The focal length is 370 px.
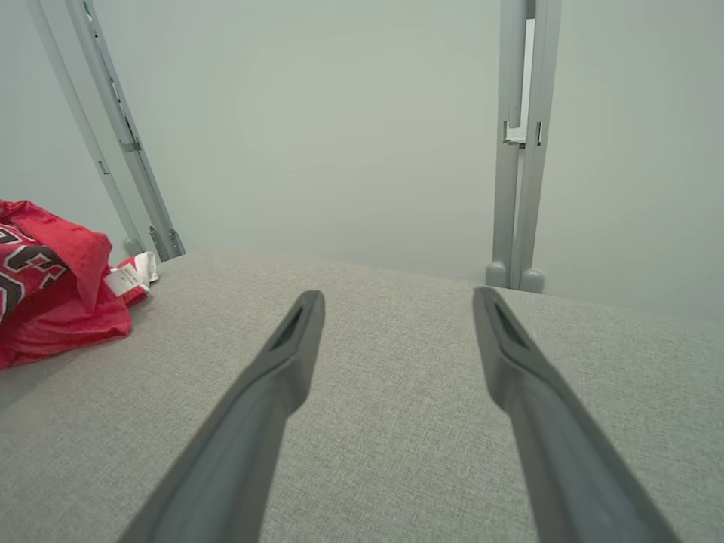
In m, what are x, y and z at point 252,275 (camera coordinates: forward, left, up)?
(0.517, 0.149, -0.006)

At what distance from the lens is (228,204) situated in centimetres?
103.8

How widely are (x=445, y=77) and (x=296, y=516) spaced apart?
642mm

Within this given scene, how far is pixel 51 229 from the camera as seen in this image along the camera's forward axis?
379 millimetres

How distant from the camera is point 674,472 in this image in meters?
0.205

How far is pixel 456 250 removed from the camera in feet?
2.483

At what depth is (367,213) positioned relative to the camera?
824mm

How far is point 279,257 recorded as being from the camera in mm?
567

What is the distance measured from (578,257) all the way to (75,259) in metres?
0.706

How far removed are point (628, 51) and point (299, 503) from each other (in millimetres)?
639

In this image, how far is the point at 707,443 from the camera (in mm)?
216

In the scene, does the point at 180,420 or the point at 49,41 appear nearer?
the point at 180,420

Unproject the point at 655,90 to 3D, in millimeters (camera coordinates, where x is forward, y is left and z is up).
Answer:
(470, -400, 248)

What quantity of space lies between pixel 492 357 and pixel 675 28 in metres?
0.604

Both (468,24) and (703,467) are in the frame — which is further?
(468,24)

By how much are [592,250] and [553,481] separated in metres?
0.662

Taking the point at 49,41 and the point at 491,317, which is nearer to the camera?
the point at 491,317

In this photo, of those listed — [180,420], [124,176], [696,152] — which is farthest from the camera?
[124,176]

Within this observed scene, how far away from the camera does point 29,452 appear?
0.980 ft

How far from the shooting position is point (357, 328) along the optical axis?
0.368m

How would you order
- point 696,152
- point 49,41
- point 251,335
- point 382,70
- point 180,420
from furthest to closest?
point 49,41, point 382,70, point 696,152, point 251,335, point 180,420

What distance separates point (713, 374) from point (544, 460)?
1.041ft

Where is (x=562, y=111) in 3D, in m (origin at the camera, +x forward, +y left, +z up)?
(0.541, -0.305, 0.242)
